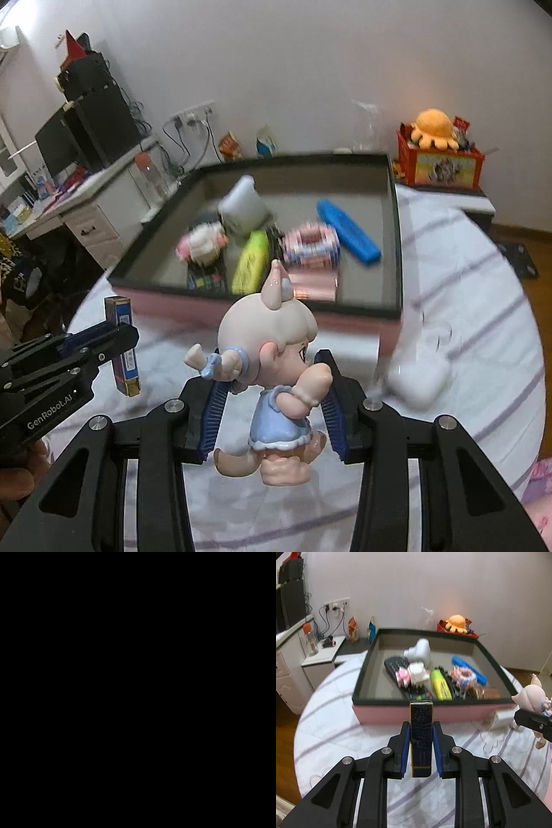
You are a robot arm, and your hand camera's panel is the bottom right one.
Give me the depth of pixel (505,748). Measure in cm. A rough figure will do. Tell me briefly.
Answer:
From the viewpoint of this photo, pixel (505,748) is 17 cm away.
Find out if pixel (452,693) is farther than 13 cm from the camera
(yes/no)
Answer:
Yes.
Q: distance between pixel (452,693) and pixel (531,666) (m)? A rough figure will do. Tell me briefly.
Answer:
From pixel (452,693) to pixel (531,666) it is 2.62 m.
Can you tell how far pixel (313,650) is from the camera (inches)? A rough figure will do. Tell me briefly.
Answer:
The range from the camera to pixel (313,650) is 30 in.
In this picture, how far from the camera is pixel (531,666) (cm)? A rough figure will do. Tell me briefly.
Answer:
The camera is separated from pixel (531,666) by 170 cm.
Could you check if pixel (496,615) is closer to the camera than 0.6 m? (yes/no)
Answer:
No.
